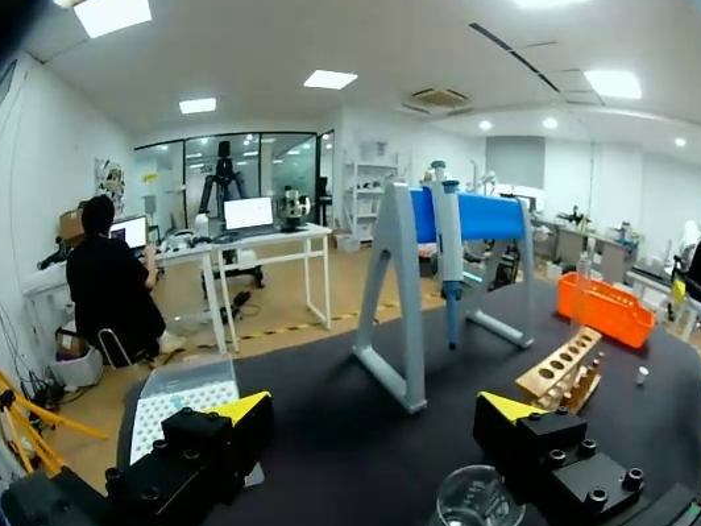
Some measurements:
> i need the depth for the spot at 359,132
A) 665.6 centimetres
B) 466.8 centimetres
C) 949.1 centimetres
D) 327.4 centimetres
B
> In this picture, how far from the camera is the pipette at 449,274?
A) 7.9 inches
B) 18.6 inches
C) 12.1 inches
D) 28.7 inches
C
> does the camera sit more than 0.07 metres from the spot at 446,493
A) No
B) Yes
B
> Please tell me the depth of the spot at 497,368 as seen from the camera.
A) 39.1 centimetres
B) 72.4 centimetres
A
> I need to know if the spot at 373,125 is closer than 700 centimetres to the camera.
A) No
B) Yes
B
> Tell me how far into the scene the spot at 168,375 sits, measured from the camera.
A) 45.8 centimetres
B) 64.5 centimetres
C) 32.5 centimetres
C
